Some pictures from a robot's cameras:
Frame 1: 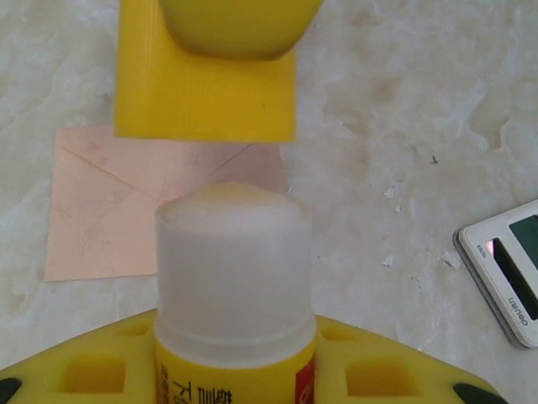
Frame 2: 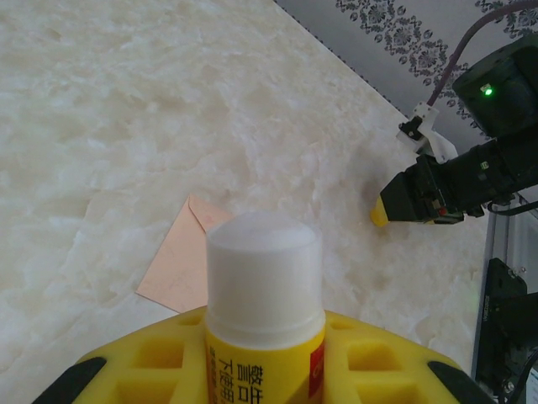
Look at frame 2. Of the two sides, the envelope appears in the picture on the left.
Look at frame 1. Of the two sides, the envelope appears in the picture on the left.
